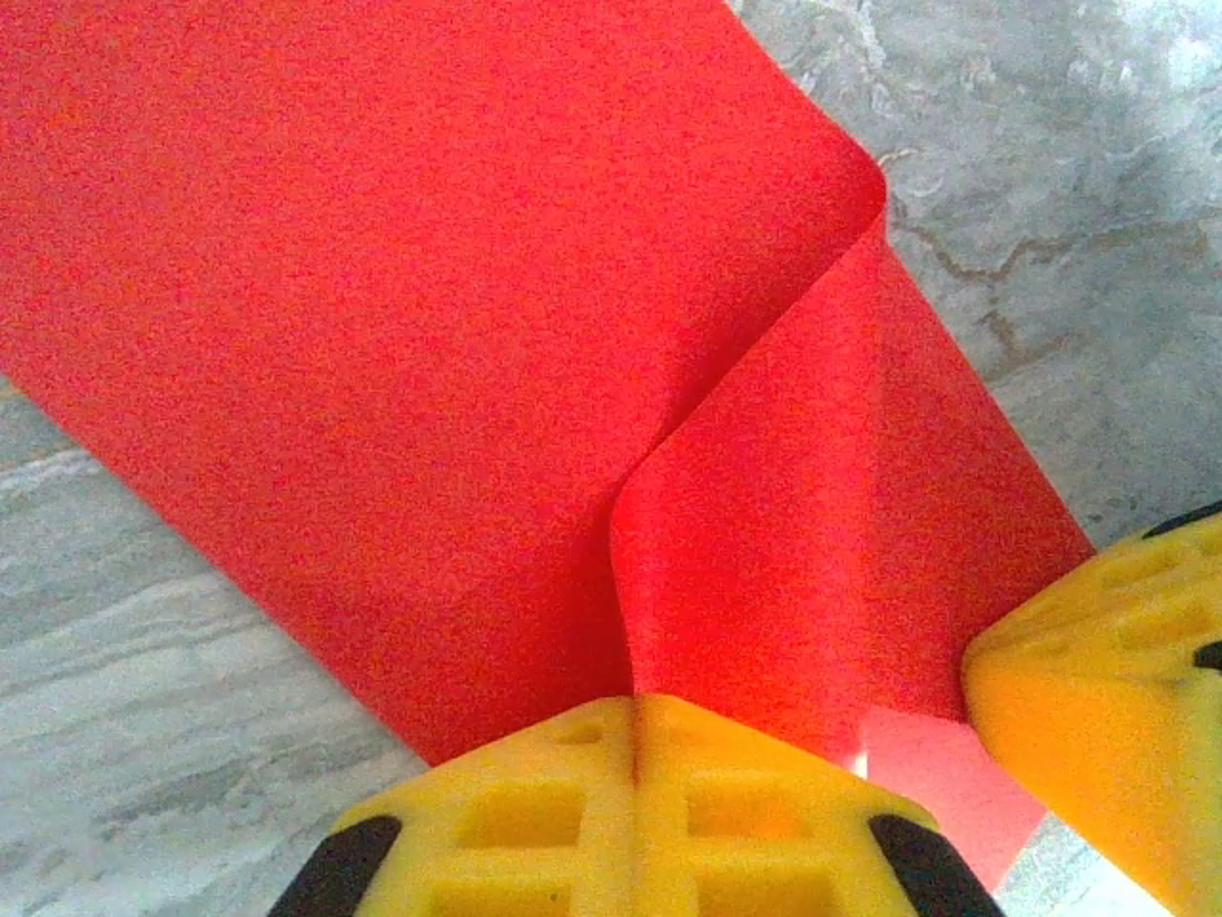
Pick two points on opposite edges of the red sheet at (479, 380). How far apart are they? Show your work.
True size ~ 12.2 cm
Edges: (14, 380), (974, 380)
Size in the image = 974 - 14 = 960 px
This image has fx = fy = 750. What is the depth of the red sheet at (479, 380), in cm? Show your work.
Depth = focal length * true size / size in the image = 750 * 12.2 / 960 = 9.5 cm
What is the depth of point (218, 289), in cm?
8.0
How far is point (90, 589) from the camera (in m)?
0.08
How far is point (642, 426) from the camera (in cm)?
9.7
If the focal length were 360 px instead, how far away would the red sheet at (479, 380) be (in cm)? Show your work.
Depth = focal length * true size / size in the image = 360 * 12.2 / 960 = 4.6 cm
